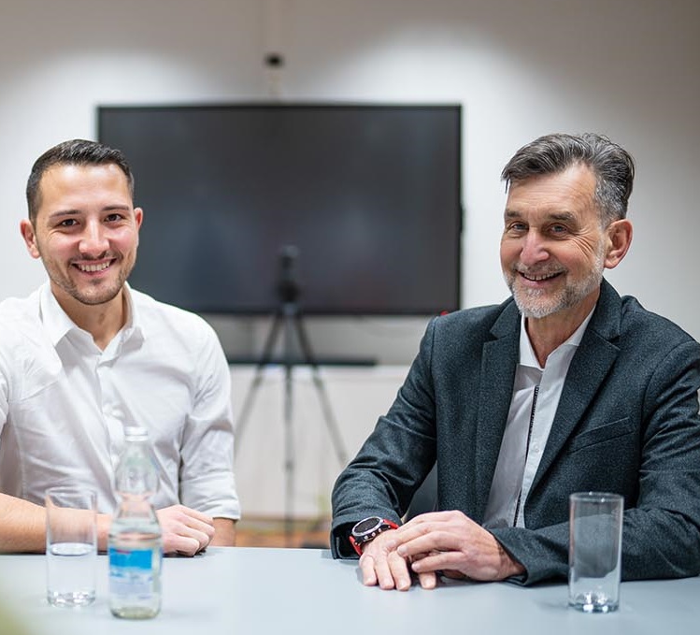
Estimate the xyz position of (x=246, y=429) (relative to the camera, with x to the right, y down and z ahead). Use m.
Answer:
(-0.55, 0.59, 5.20)

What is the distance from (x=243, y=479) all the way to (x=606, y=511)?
3.99 metres

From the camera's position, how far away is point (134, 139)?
5388mm

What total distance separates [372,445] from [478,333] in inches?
12.2

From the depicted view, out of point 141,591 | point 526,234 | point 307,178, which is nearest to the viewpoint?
point 141,591

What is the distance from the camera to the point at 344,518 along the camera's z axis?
1.67 meters

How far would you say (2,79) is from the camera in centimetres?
560

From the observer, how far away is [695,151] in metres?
5.59

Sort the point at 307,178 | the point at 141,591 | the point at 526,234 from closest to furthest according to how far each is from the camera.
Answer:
the point at 141,591 → the point at 526,234 → the point at 307,178

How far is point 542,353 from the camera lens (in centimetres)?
196

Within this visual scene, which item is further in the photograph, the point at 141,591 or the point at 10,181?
the point at 10,181

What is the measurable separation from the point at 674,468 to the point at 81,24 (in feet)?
15.8

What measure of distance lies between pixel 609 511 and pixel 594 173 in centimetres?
76

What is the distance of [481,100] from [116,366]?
390cm

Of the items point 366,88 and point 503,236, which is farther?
point 366,88

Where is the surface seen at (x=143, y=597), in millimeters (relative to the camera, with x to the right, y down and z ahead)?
(-274, 371, 1299)

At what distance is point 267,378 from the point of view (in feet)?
17.2

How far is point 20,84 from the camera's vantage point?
560 cm

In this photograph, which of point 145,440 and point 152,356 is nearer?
point 145,440

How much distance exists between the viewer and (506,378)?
1910mm

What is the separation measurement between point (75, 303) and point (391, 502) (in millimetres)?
794

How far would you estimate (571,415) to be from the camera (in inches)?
70.1

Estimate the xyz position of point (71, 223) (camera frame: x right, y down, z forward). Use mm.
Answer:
(-594, -201, 2091)
